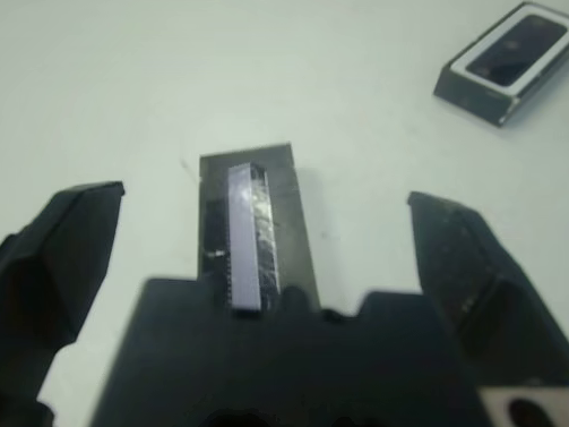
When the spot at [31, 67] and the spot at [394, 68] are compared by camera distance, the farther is the spot at [31, 67].
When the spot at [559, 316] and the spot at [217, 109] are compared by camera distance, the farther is the spot at [217, 109].
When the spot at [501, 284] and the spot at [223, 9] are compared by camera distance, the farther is the spot at [223, 9].
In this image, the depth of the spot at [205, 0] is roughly 13 in.
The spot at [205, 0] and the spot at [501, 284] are 14 in apart.
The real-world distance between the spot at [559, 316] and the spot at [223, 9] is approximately 13 in.
